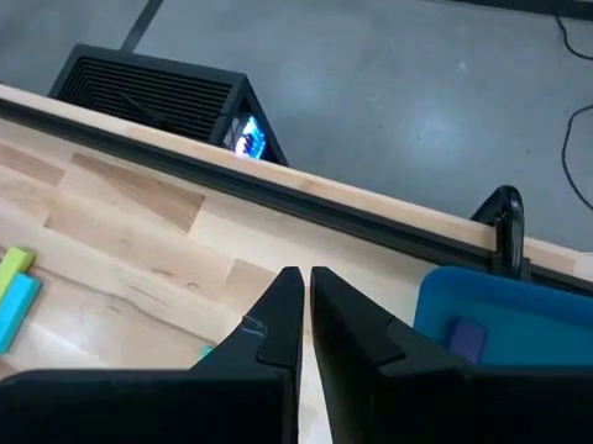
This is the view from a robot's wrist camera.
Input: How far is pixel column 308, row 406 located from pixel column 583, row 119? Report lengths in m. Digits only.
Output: 1.273
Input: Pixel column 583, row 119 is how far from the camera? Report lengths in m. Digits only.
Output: 1.189
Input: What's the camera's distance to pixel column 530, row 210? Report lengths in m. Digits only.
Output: 1.142
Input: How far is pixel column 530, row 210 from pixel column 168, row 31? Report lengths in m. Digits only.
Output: 1.462
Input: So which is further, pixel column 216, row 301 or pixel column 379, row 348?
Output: pixel column 216, row 301
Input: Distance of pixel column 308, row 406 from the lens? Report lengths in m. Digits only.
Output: 0.316
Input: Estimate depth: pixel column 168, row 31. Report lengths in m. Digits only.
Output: 1.601
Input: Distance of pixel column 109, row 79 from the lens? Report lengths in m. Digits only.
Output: 0.873
